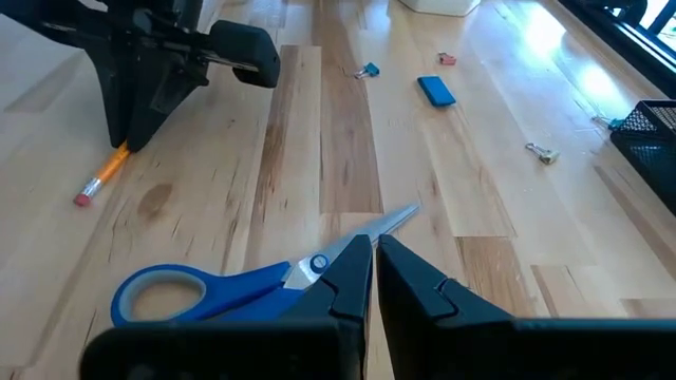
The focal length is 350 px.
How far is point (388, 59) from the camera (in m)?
0.371
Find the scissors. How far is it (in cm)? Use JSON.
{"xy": [249, 296], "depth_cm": 18.3}
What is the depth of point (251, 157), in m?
0.260
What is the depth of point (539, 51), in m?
0.408
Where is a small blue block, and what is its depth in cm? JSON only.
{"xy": [439, 96], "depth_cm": 32.0}
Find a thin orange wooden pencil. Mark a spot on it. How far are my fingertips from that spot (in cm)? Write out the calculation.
Where the fingertips would meet: pixel (378, 249), depth ≈ 10.9 cm
Thin orange wooden pencil: pixel (107, 172), depth ≈ 23.5 cm
Ahead = object depth - fingertip depth = 23.5 - 10.9 = 12.6 cm
Right of the fingertips ≈ -17.4 cm
Down from the fingertips ≈ -3.1 cm
Straight-line distance = sqrt(ahead^2 + right^2 + down^2) = sqrt(12.6^2 + (-17.4)^2 + (-3.1)^2) = 21.7 cm
